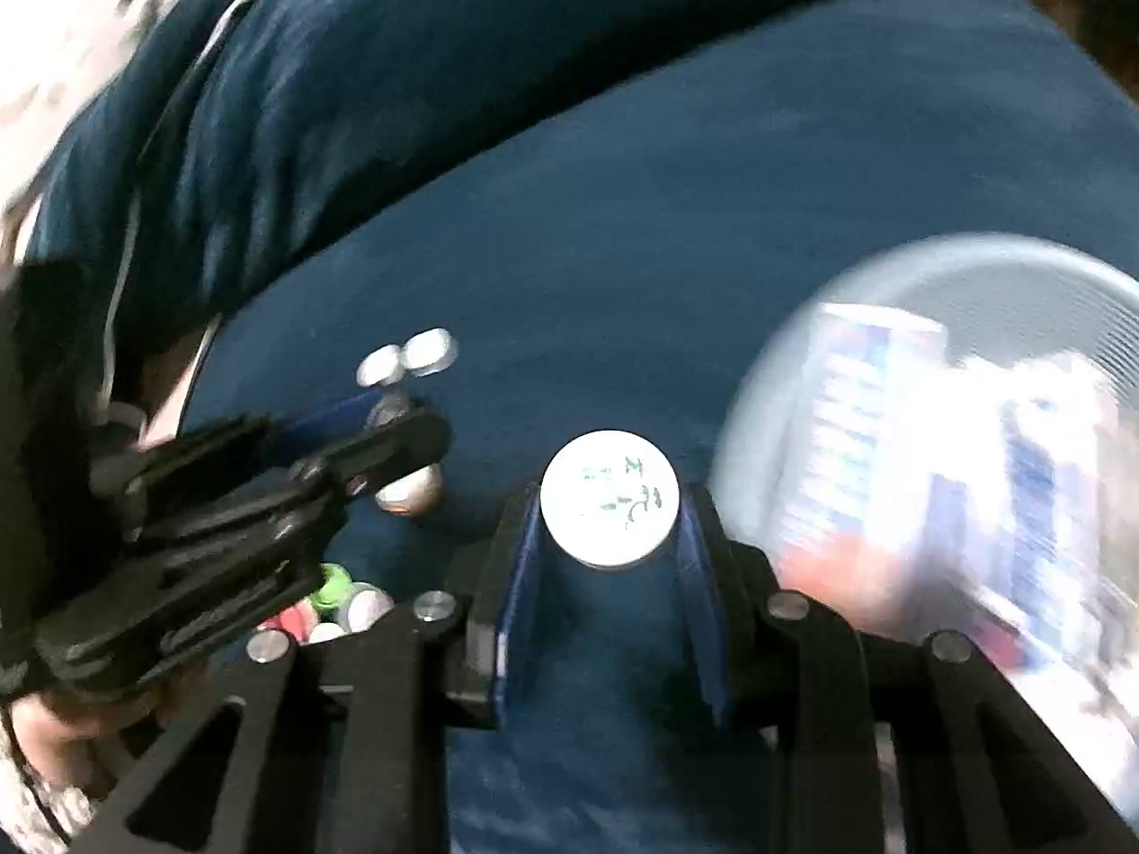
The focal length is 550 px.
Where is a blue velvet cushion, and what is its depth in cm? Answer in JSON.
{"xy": [613, 262], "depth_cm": 38.8}
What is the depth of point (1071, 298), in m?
0.199
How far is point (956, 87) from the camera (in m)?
0.370
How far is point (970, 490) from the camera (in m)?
0.149
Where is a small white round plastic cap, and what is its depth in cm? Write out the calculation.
Pixel: (609, 489)
Opposite edges: (561, 546), (657, 449)
Apparent size = √((657 - 561)² + (546 - 449)²) = 136 px
Actual size ≈ 2.9 cm
Distance from the camera = focal length · actual size / apparent size = 550 · 2.9 / 136 = 11.7 cm
